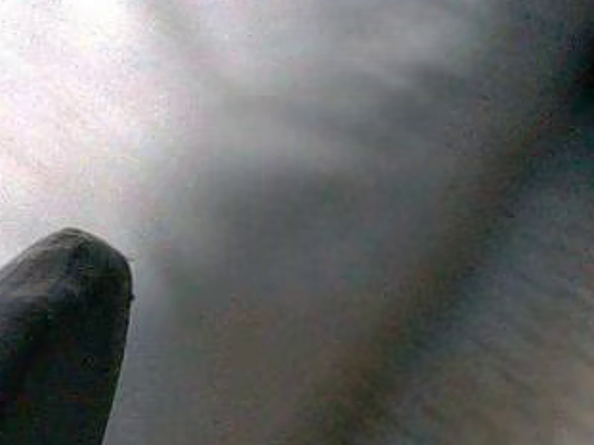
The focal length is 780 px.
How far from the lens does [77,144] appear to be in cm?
17.1

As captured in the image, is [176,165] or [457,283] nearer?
[176,165]

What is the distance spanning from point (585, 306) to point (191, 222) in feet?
0.808

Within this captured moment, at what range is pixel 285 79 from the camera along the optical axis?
0.217 m

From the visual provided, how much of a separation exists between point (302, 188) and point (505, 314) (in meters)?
0.181

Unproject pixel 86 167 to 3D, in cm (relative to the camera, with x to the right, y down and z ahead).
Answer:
(-4.4, -1.2, 16.6)

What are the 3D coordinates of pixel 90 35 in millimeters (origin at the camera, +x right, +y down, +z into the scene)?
(-52, -48, 201)

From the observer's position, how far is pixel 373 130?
0.234 metres

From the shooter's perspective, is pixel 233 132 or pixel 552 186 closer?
pixel 233 132

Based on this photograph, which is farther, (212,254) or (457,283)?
(457,283)

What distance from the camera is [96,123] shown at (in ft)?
0.578

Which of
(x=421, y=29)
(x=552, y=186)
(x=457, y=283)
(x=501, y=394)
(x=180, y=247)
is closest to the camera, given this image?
(x=180, y=247)

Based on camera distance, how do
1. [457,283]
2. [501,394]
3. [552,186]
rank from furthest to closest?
[552,186] > [457,283] > [501,394]

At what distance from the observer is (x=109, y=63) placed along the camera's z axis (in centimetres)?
19.3

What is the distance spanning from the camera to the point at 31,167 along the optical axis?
164 millimetres

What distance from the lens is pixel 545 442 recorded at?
0.293 metres

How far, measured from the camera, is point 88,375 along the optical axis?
0.085 m

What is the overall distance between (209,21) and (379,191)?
6.9 cm

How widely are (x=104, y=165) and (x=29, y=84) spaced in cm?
3.3

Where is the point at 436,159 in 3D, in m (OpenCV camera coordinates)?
(0.047, -0.021, 0.259)

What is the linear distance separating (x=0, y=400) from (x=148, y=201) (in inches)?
4.02

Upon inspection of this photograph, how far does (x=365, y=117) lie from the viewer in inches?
9.17
